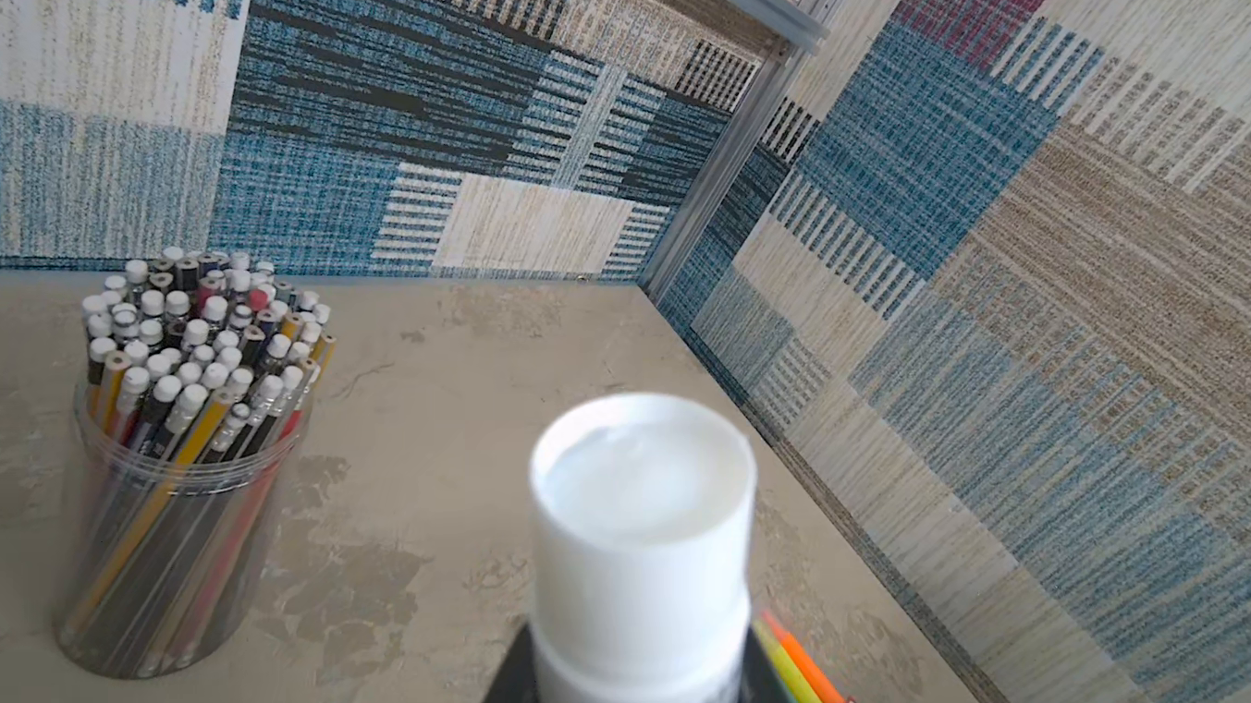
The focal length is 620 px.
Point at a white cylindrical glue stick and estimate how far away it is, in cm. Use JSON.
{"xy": [644, 472], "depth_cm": 6.6}
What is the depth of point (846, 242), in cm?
74.4
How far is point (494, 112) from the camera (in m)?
0.61
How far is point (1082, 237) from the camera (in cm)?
58.5
